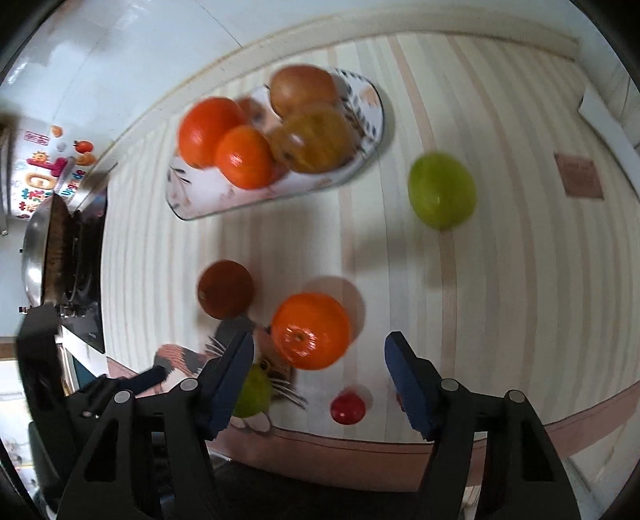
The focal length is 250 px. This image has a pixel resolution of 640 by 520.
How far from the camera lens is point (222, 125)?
20.5 centimetres

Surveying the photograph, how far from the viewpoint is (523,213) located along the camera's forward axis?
0.529 feet

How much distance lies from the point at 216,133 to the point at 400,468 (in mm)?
384

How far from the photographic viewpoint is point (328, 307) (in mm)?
182

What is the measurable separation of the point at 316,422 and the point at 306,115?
275 mm

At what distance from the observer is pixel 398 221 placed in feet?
0.66

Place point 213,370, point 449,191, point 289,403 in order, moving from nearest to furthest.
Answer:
1. point 213,370
2. point 449,191
3. point 289,403

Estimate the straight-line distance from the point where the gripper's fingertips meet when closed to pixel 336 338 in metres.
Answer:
0.05

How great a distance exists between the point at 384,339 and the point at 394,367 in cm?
10.5

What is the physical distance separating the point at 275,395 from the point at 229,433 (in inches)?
4.18

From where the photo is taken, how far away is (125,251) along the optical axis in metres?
0.36

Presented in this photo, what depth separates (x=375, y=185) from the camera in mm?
211

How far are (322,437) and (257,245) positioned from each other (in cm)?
21.0

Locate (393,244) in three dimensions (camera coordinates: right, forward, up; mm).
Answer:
(64, 203, 23)

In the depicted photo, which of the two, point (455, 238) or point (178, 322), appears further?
point (178, 322)

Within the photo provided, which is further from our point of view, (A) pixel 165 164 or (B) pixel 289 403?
(A) pixel 165 164

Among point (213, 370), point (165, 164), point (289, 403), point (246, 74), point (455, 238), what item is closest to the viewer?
point (213, 370)

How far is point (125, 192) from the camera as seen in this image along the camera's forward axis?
0.38m

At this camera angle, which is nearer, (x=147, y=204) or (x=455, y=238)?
(x=455, y=238)

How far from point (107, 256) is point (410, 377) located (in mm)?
588

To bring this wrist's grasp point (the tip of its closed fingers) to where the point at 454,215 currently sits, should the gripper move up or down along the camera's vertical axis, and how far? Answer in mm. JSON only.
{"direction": "up", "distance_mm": 76}

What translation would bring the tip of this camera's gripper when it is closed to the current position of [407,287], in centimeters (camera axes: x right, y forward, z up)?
(7.3, 6.8, 2.3)

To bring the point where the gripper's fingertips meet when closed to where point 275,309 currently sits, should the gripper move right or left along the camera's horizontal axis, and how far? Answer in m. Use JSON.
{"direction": "left", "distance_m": 0.043}

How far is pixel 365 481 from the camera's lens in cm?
19.1

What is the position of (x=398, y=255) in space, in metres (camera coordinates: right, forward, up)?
(0.068, 0.201, 0.014)

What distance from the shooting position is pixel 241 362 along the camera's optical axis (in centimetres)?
9.8

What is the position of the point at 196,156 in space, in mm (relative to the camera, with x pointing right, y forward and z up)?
(-126, 214, 119)
